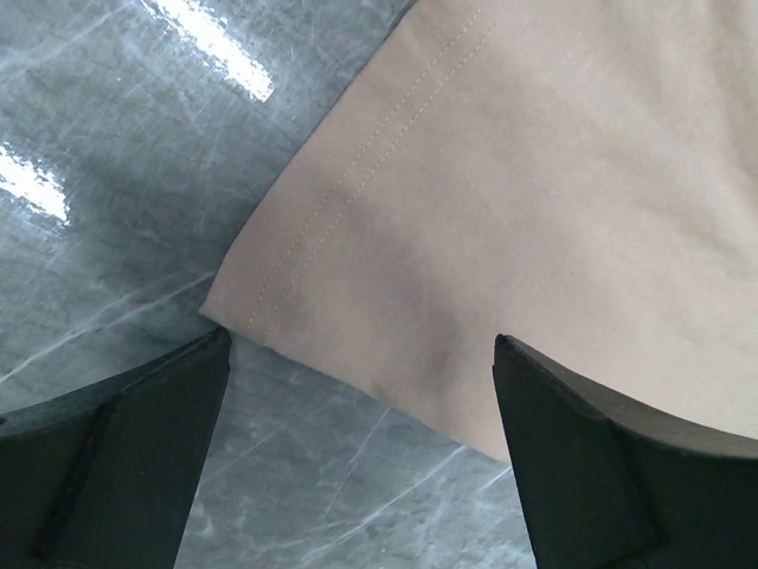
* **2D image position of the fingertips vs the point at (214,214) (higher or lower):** Lower
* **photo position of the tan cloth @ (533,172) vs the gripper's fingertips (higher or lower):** Higher
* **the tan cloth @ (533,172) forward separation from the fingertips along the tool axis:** 62 mm
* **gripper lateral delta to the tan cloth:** Right: 63 mm
